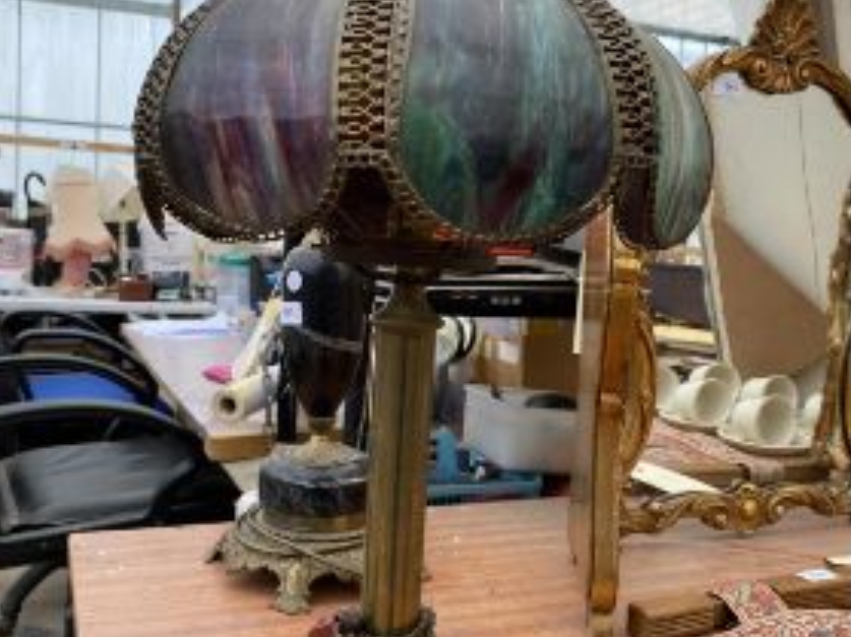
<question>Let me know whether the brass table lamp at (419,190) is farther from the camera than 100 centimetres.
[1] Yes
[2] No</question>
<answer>2</answer>
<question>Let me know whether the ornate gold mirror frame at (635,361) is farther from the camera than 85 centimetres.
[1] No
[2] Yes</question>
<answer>2</answer>
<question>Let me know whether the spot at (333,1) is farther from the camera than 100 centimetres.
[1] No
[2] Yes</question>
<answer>1</answer>
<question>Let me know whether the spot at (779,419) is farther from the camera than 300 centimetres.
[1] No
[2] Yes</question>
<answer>1</answer>
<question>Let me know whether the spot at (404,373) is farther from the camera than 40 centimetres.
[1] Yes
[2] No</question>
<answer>1</answer>
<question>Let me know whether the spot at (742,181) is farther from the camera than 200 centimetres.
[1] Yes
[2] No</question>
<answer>2</answer>
